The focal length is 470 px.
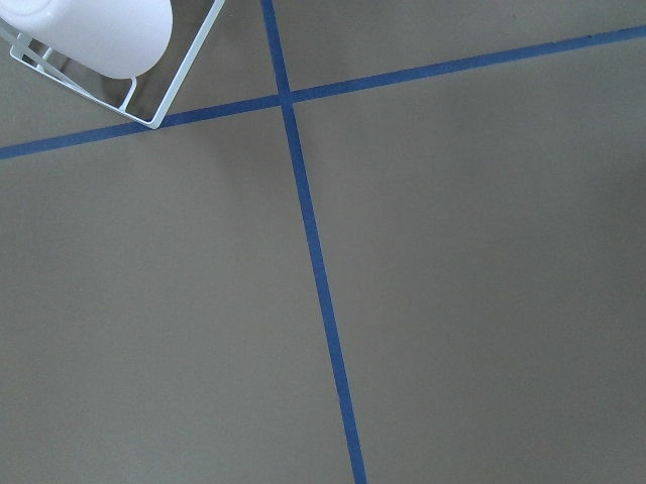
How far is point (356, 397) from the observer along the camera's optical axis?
38.7cm

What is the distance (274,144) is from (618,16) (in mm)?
316

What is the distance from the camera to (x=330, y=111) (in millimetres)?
396

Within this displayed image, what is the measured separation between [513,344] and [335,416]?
0.522ft

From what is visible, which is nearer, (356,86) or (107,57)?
(107,57)

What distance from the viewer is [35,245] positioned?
15.32 inches

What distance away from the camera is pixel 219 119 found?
15.54 inches

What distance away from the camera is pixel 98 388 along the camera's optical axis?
0.385 m

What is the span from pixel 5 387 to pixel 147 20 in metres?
0.314

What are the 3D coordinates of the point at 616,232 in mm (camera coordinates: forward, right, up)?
(394, 246, 10)

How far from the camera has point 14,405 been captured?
38.4cm

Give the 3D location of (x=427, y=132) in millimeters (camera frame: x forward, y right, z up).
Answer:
(396, 88, 95)

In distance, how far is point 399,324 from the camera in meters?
0.390

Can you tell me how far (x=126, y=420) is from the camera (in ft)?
1.261

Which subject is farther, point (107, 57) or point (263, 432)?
point (263, 432)

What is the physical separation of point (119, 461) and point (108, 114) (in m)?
0.288

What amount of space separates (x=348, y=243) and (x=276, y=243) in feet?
0.199

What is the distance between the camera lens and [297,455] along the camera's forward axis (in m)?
0.385

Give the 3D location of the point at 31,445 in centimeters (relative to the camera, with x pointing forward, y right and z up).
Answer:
(38.3, -23.9, -16.5)

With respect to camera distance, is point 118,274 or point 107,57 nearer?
point 107,57

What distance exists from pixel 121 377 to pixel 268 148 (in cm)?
22.5
